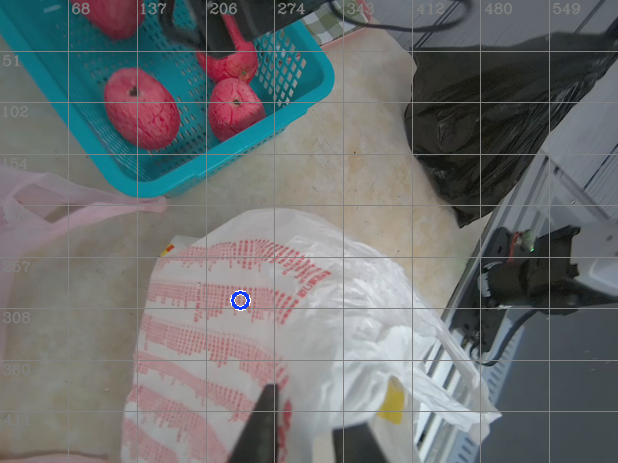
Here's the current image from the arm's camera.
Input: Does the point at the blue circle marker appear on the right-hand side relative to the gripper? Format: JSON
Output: {"estimate": false}
